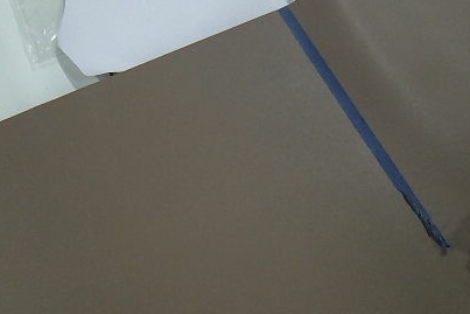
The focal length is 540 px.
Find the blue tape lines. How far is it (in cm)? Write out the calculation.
Location: (363, 127)
Edge pixels: (282, 8), (445, 249)
Size in the image = √((445 - 282)² + (249 - 8)²) = 291 px
True size ≈ 25.1 cm
Depth = focal length · true size / size in the image = 540 · 25.1 / 291 = 46.6 cm
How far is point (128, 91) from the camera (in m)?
0.458
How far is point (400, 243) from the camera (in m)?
0.402
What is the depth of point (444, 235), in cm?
40.4
